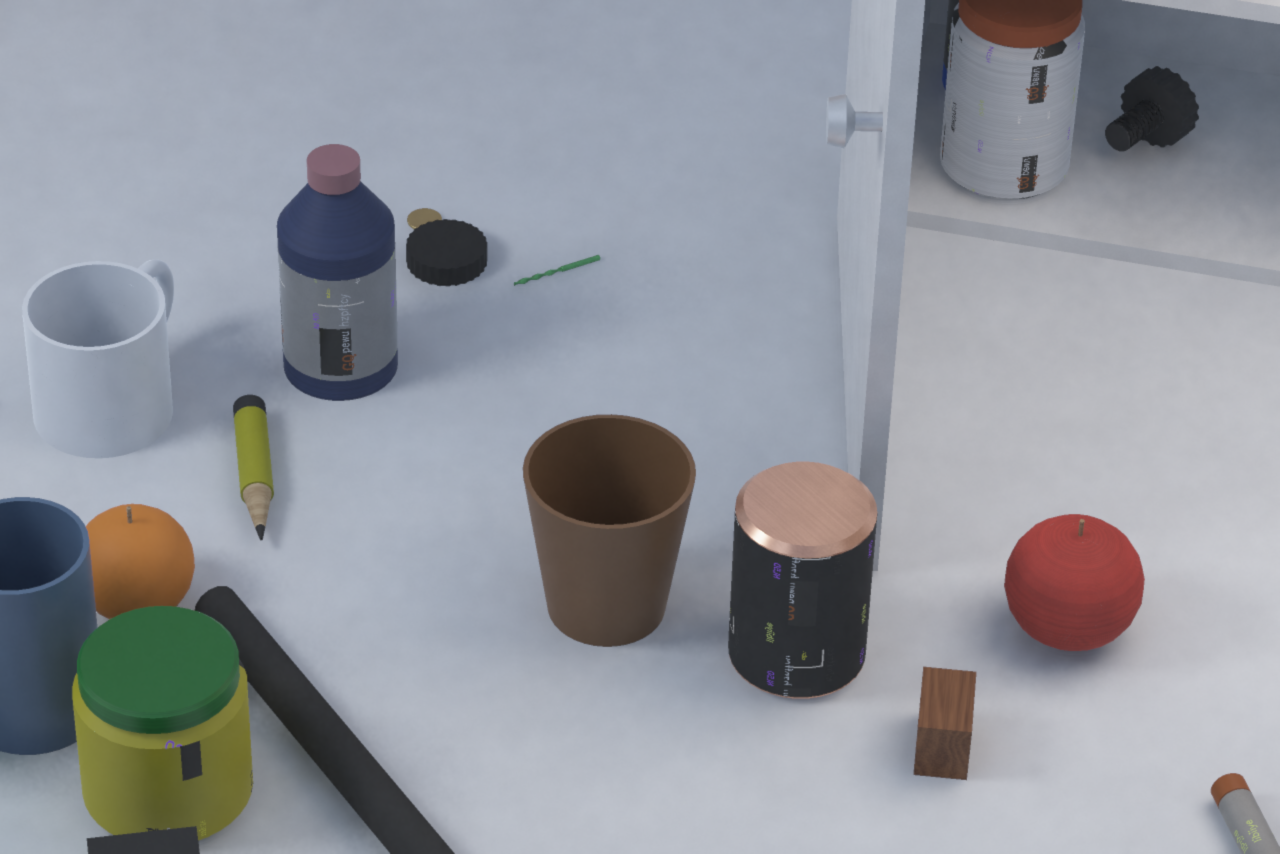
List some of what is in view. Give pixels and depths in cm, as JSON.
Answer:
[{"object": "block", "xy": [945, 723], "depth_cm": 203.1}, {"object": "mug", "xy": [100, 356], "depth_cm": 218.0}]

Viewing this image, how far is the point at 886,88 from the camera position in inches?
77.86

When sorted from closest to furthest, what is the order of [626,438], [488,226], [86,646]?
[86,646], [626,438], [488,226]

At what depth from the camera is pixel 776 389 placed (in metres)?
2.29

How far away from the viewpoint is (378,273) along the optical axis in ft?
7.30

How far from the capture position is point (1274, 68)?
8.244 feet

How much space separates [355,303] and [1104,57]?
0.57 metres

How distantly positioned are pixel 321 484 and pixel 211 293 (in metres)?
0.19

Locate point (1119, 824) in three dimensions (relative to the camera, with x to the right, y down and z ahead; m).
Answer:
(0.247, 0.205, 2.028)

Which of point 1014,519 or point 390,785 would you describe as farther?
point 1014,519

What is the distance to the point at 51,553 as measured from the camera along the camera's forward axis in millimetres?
2050

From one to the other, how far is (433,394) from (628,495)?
188 millimetres

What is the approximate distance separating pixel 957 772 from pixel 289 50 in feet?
2.47

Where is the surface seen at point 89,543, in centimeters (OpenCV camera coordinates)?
(-28.1, 5.9, 200.8)

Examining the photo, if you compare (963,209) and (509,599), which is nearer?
(509,599)

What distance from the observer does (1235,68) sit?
252.0 centimetres

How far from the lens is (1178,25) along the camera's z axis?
2.51 m

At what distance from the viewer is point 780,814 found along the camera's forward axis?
202.9 centimetres
